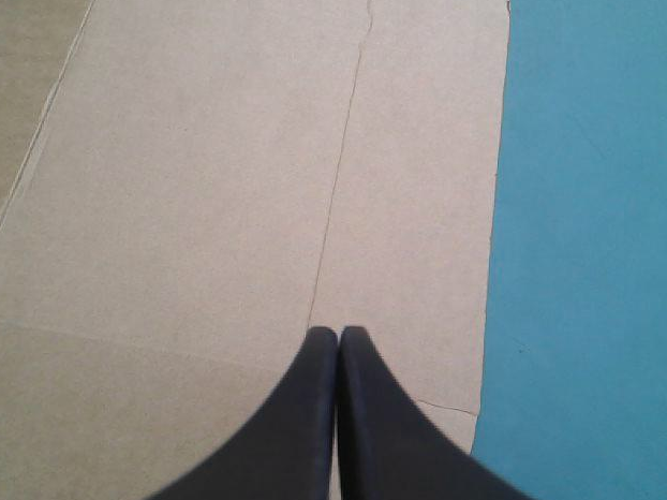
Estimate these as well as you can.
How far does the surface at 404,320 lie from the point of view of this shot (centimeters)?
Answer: 30.5 cm
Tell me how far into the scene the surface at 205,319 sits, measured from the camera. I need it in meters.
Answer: 0.300 m
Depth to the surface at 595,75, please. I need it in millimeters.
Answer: 360 mm
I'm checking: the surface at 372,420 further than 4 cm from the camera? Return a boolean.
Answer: True
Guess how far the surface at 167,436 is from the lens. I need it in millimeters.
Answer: 281 mm
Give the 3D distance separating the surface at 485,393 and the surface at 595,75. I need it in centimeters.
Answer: 22.8 cm
